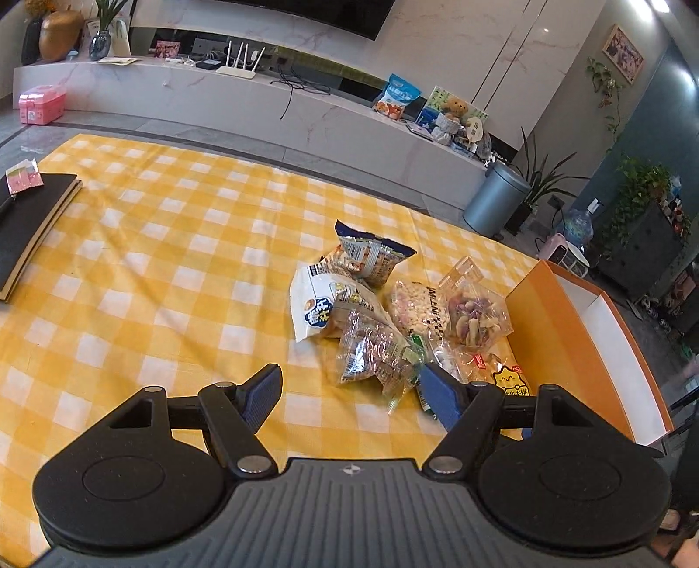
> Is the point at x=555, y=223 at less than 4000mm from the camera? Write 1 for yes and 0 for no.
1
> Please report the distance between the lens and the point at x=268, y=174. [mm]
483mm from the camera.
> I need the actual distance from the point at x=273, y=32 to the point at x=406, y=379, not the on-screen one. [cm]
About 180.4cm, straight-line.
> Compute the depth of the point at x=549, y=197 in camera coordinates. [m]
Roughly 2.094m.
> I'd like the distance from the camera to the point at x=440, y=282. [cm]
44.1cm or so.
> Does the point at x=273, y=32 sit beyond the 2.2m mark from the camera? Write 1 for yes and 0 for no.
0
